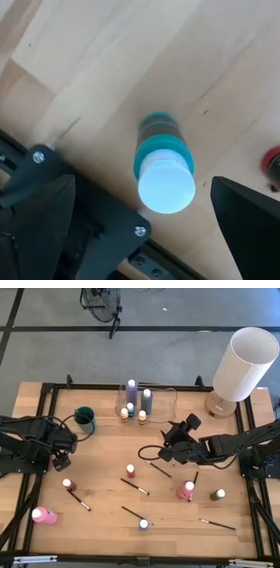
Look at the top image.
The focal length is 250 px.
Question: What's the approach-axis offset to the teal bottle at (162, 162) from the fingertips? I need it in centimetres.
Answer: roughly 1.2 cm

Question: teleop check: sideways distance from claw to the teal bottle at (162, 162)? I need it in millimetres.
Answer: right 11 mm

